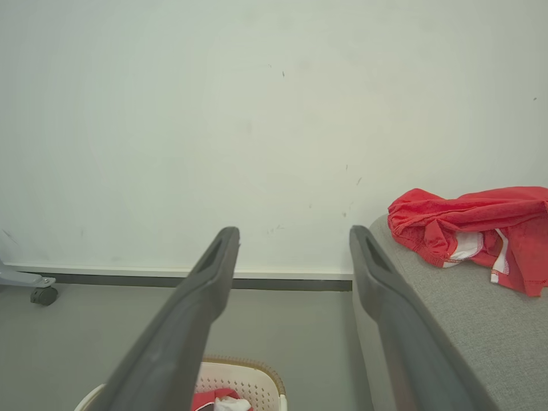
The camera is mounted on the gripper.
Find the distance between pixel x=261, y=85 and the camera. 0.631 metres
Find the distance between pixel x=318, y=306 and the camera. 0.742 metres
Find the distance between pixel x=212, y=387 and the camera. 0.488 metres
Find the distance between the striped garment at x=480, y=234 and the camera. 0.343 metres
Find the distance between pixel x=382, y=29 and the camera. 0.554 metres
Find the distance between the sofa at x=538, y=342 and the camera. 0.223 metres
